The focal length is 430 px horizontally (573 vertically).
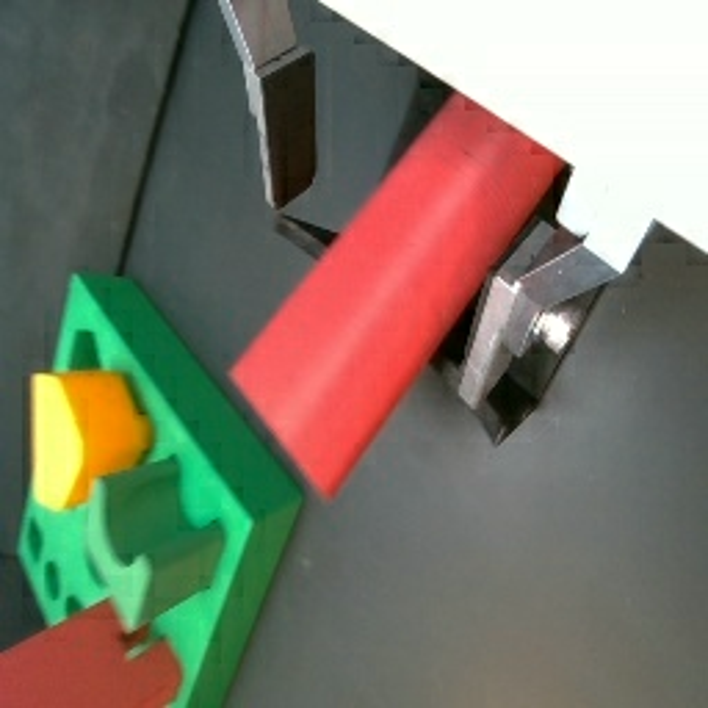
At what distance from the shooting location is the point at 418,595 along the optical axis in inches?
9.71

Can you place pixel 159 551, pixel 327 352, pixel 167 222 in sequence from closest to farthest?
pixel 327 352, pixel 159 551, pixel 167 222

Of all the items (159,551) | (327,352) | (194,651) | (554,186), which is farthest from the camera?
(194,651)

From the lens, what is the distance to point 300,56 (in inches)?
5.92

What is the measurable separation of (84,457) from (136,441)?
0.109 feet

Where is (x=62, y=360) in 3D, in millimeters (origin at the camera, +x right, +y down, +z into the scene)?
(-238, 2, 360)

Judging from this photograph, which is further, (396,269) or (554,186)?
(554,186)

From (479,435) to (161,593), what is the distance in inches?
7.11

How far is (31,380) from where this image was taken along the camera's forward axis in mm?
409

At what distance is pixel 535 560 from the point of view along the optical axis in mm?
213

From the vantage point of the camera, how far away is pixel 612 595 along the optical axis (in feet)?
0.640

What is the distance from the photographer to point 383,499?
0.845ft

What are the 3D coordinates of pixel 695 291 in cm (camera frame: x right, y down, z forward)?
(14.4, -2.0, 17.7)

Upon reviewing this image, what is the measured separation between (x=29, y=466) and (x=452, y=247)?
0.476 meters

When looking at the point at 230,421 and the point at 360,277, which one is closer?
the point at 360,277

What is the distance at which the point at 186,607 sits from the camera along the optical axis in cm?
28.0

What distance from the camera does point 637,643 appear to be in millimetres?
191

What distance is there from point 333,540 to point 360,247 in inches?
6.61

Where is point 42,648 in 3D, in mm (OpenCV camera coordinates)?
(-179, 129, 253)

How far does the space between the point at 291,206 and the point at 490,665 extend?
9.26 inches

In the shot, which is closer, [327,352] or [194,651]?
[327,352]

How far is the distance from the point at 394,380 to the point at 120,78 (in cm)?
31.8

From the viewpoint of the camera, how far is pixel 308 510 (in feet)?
0.943
